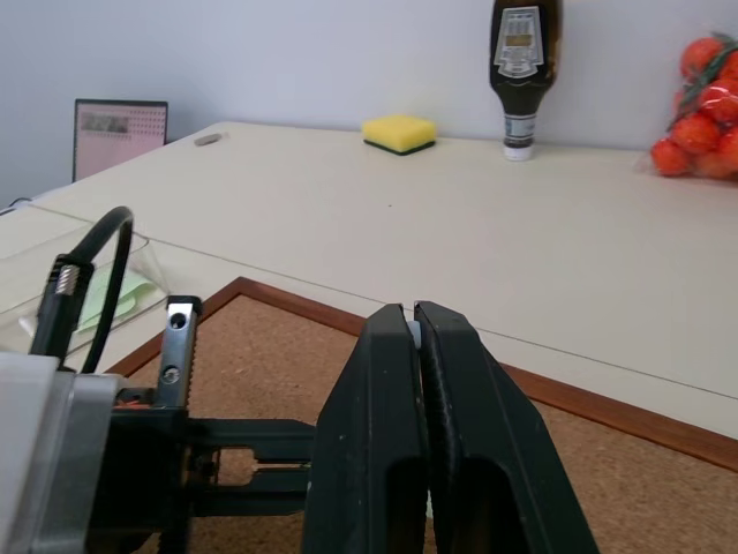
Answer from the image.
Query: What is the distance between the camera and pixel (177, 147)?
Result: It's about 0.791 m away.
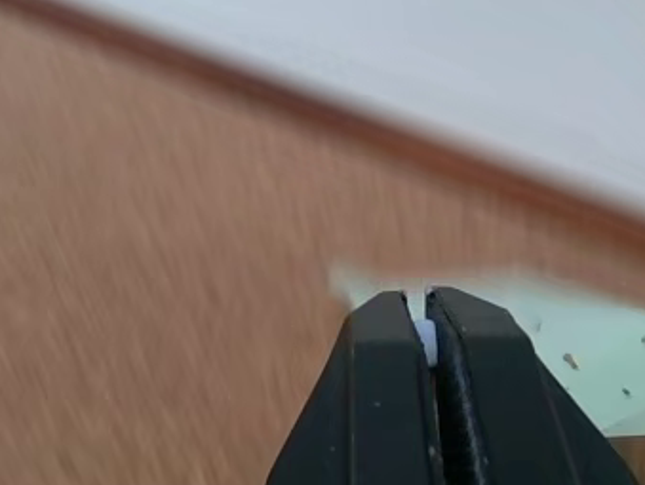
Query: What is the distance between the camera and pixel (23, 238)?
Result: It's about 0.178 m away.
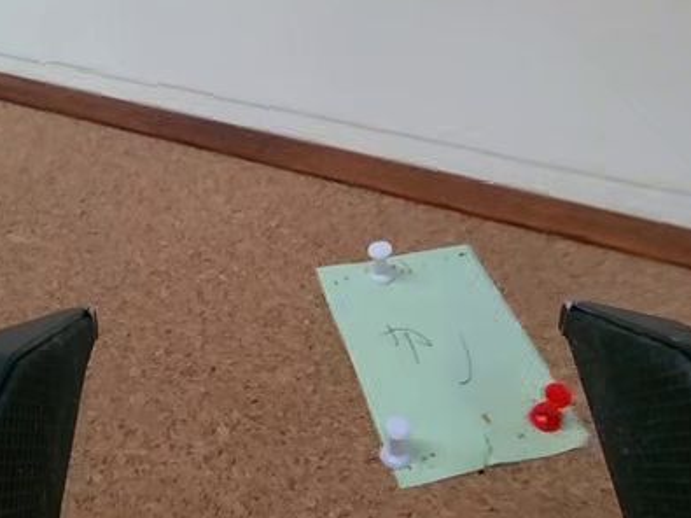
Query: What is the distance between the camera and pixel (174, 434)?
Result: It's about 0.167 m away.
